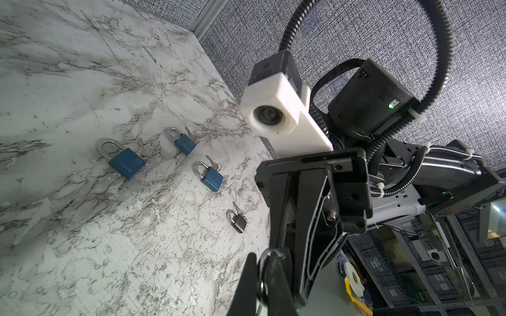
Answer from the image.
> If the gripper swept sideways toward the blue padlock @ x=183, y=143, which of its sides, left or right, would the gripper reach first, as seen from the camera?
right
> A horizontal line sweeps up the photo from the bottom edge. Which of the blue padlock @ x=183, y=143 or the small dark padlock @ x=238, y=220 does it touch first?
the small dark padlock
